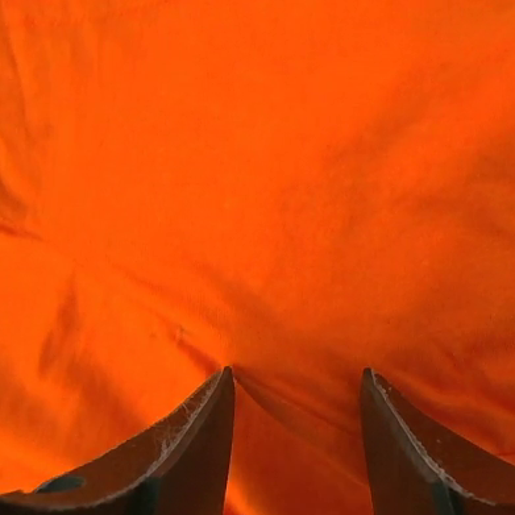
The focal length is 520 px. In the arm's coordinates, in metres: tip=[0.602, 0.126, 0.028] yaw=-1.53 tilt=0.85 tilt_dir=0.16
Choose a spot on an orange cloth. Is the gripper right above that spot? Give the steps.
Orange cloth: pixel (281, 189)
Going straight down, the gripper lands at: (299, 383)
Gap right in the image ≈ -0.006 m
Gap up in the image ≈ 0.058 m
Image right, in the arm's axes = (cos(yaw), sin(yaw)) = (cos(-1.53), sin(-1.53)) = (0.041, -0.999)
Image up, in the arm's axes = (-sin(yaw), cos(yaw)) = (0.999, 0.041)
Move = gap right · image right + gap up · image up = -0.006 · (0.041, -0.999) + 0.058 · (0.999, 0.041) = (0.058, 0.008) m
Target = tip + move = (0.602, 0.126) + (0.058, 0.008) = (0.660, 0.134) m
Distance to move = √(0.058² + 0.008²) = 0.059 m
Lined up (within 0.02 m)? 0.059 ≥ 0.02, so no
